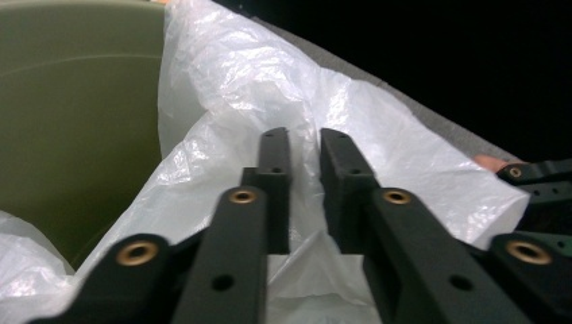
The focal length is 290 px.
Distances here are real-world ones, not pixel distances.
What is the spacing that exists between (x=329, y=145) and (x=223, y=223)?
0.046 m

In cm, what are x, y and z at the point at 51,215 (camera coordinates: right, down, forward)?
(-16.8, 3.8, 20.8)

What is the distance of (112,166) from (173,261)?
19.7 centimetres

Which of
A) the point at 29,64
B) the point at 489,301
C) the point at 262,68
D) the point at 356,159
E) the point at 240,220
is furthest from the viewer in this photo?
the point at 29,64

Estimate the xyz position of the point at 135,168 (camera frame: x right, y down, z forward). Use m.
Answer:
(-0.124, 0.005, 0.241)

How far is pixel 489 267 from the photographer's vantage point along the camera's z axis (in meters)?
0.058

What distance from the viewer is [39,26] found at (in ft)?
0.482

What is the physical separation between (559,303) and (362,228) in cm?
4.1

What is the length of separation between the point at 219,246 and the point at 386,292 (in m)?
0.040

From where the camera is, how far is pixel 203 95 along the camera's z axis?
141 millimetres

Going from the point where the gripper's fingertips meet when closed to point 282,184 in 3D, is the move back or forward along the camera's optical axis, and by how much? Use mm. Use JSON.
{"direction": "back", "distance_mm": 26}

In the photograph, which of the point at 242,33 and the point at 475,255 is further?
the point at 242,33

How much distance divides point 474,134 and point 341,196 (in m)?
1.644

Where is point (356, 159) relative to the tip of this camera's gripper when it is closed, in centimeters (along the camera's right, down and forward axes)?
(1.7, 0.4, -1.9)

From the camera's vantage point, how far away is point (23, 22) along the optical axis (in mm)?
142

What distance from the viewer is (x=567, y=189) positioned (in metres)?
0.145

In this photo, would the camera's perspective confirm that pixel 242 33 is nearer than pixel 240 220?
No

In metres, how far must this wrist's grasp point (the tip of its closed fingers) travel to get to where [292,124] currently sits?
0.010

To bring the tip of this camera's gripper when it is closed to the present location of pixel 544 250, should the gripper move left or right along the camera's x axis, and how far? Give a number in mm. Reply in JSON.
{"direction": "right", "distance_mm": 47}

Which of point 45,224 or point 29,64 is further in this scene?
point 45,224

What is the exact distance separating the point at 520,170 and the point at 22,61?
0.880 feet

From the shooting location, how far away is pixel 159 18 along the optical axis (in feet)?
0.570

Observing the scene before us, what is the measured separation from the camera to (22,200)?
183mm

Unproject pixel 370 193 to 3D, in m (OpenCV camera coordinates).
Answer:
(0.022, 0.008, 0.077)

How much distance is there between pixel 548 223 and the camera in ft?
0.492

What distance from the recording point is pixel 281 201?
0.082 m

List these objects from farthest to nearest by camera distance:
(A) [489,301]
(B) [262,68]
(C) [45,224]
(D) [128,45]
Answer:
(C) [45,224]
(D) [128,45]
(B) [262,68]
(A) [489,301]
